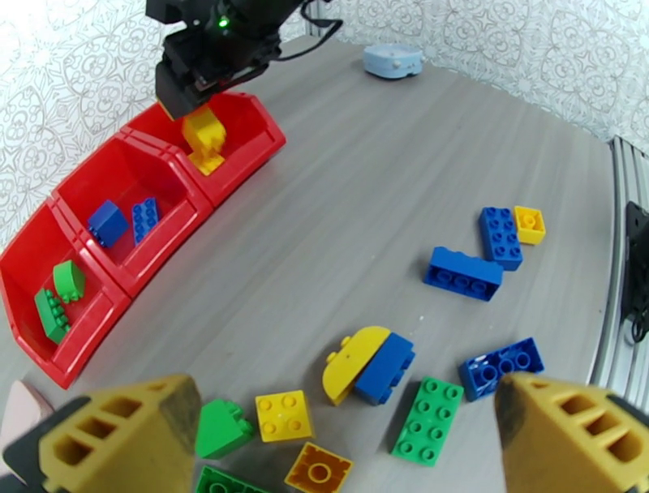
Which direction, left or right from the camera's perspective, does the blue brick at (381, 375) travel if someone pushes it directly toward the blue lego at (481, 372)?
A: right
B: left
A: right

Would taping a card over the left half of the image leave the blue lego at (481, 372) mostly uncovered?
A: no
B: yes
B: yes

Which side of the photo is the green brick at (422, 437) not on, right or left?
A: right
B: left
B: left

